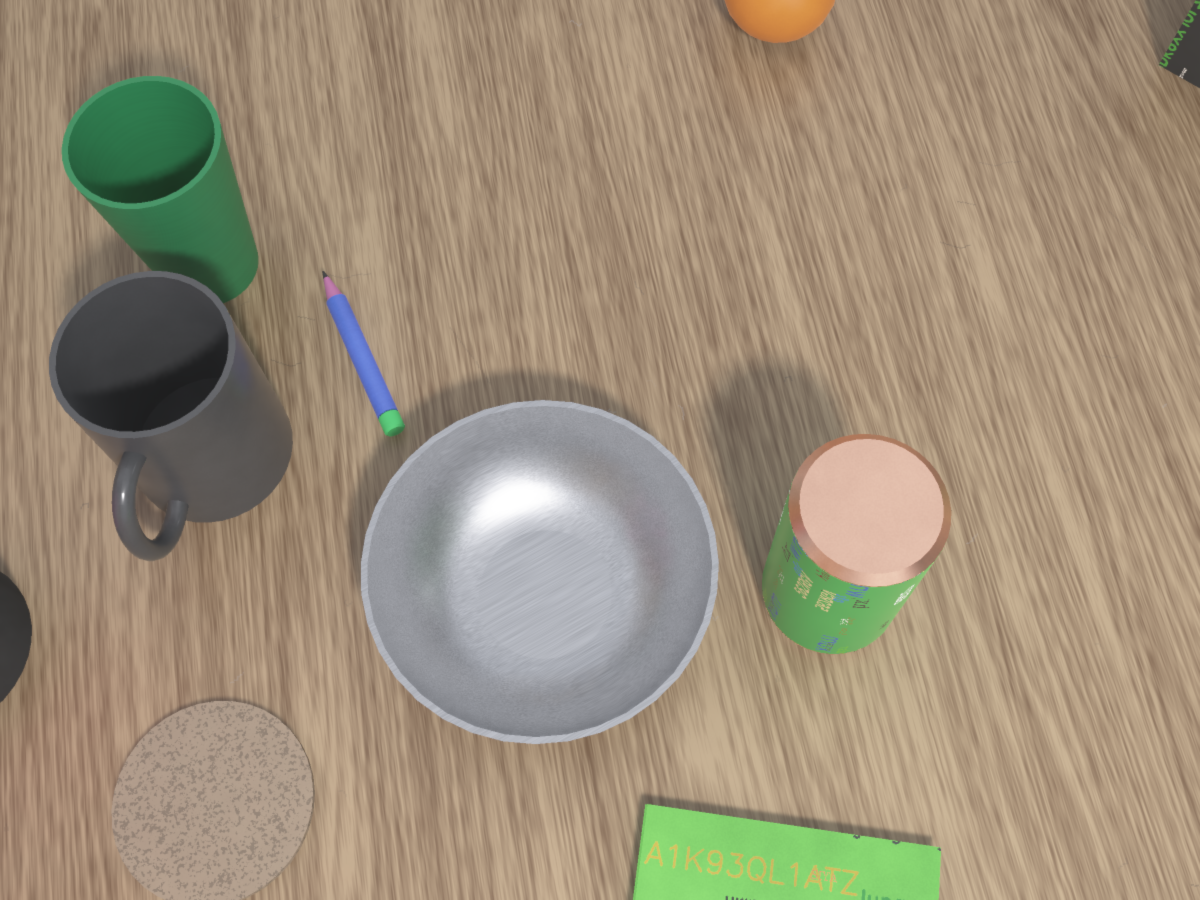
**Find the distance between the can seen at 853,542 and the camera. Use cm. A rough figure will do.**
About 53 centimetres

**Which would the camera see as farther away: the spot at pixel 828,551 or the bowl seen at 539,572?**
The bowl seen at 539,572

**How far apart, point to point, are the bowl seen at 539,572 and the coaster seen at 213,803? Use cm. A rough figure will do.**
About 18 centimetres

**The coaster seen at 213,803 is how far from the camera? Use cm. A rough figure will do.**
About 62 centimetres

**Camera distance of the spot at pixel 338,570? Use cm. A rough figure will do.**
About 66 centimetres

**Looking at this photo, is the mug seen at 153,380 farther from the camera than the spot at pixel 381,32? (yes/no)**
No

